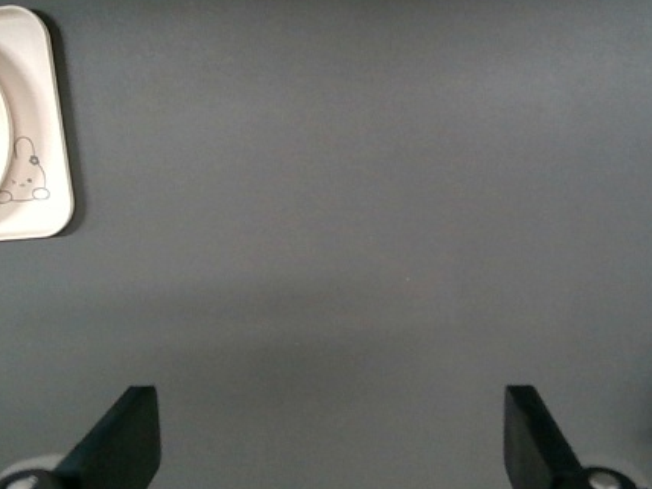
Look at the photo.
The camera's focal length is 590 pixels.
whats closer to the camera the spot at pixel (431, 421) or the spot at pixel (622, 69)

spot at pixel (622, 69)

Judging by depth only, is the spot at pixel (410, 51) nearer to the viewer than the spot at pixel (188, 386)?

Yes

For this image, determine the depth of the tray seen at (38, 73). In mm, please. No need to be exact. Leave out the unit.

570

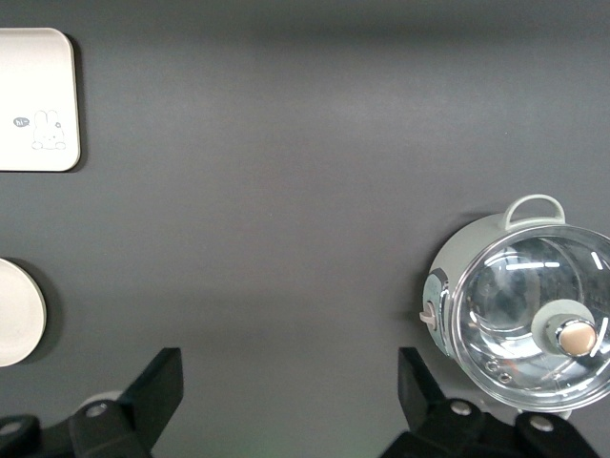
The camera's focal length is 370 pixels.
For this image, determine the depth of the tray seen at (33, 100). In mm, please. No need to be exact. Leave out the unit.

600

